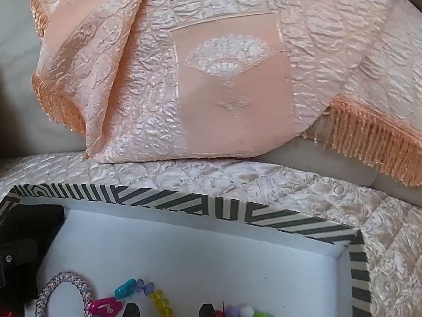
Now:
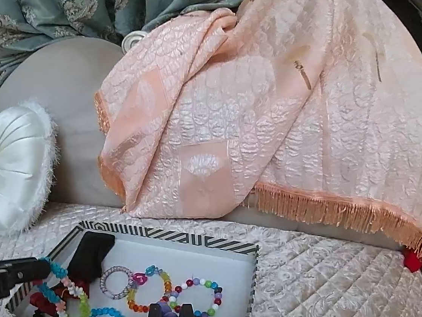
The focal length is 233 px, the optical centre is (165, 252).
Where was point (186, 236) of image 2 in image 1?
[202, 200]
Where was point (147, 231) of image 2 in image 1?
[116, 192]
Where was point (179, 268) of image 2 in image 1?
[192, 277]
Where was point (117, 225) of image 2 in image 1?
[63, 186]
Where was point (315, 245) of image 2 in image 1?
[408, 221]
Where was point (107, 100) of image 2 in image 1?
[48, 0]
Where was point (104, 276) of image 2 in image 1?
[44, 297]
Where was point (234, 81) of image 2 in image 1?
out of view
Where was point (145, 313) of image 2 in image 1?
out of view
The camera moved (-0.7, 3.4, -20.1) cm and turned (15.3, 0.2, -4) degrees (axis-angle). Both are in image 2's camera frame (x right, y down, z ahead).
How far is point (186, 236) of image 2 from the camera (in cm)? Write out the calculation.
Same point in image 1: (202, 200)
Lens distortion: small
With the camera's turn undone = (202, 200) rotated by (-15.3, -0.2, 4) degrees = (202, 266)
Parallax in y = 266 - 236 = 30 px
Pixels from centre = 266 - 252 = 14 px
Depth = (focal length · move down - pixels from centre · move ahead) / parallax = (233 · 3.4 - 14 · (-20.1)) / 30 = (792.2 - (-281.4)) / 30 = 1073.6 / 30 = 35.8 cm
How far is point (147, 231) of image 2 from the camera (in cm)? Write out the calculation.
Same point in image 1: (116, 192)
Lens distortion: small
With the camera's turn undone = (116, 192) rotated by (-15.3, -0.2, 4) degrees = (119, 252)
Parallax in x = 119 - 147 = -28 px
Pixels from centre = 119 - 165 = -46 px
Depth = (focal length · move right - pixels from centre · move ahead) / parallax = (233 · (-0.7) - (-46) · (-20.1)) / (-28) = (-163.1 - 924.6) / (-28) = -1087.7 / (-28) = 38.8 cm
